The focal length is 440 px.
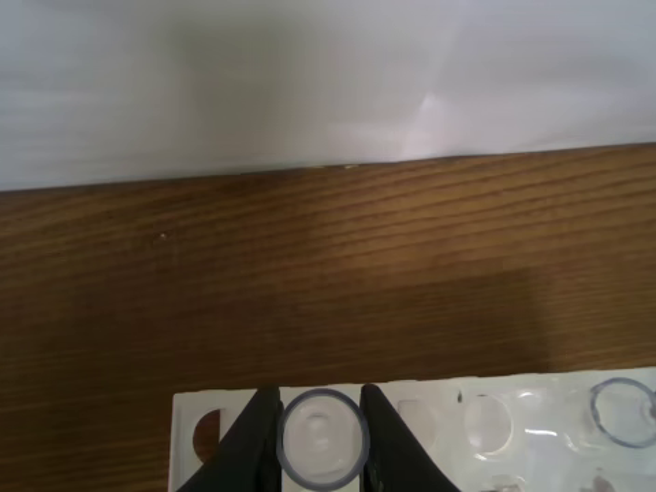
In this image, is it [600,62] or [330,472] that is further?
[600,62]

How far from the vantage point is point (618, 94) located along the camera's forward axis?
250mm

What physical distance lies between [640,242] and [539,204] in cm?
6.4

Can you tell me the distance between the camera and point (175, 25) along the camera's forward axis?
0.579ft

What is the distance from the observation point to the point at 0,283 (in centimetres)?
24.4

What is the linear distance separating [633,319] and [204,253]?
250 mm

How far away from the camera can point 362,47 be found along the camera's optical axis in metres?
0.199

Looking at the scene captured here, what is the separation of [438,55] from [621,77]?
108 mm

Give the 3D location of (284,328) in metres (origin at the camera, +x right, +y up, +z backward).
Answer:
(-0.024, -0.045, -0.242)

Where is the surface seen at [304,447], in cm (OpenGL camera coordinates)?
(-0.4, -3.4, -7.5)

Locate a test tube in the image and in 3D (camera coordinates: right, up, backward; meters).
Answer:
(323,440), at (-0.001, -0.033, -0.075)

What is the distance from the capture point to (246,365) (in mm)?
235

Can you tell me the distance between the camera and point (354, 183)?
27.7cm

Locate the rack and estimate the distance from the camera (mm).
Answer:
[198,417], 146 mm

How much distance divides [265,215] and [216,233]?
0.031 metres

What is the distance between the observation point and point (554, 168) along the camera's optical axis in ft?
0.949

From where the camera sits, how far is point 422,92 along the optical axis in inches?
9.12

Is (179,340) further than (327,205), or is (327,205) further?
(327,205)

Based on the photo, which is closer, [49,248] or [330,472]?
[330,472]
